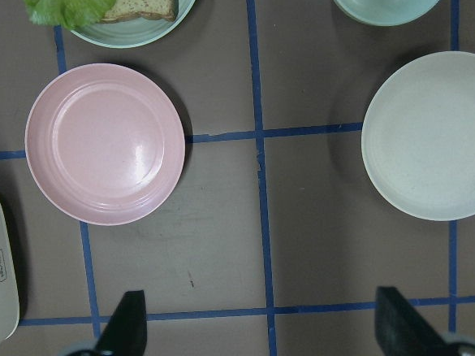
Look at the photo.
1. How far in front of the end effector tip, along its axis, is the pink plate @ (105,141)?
0.331 m more.
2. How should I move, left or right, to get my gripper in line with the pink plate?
Looks like left.
